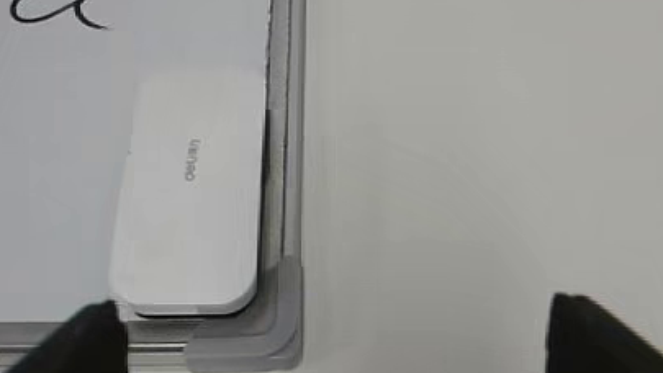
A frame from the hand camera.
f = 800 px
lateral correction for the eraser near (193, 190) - left
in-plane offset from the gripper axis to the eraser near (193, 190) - 2.4 inches left; 3.3 inches down
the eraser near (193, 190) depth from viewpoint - 14.6 inches
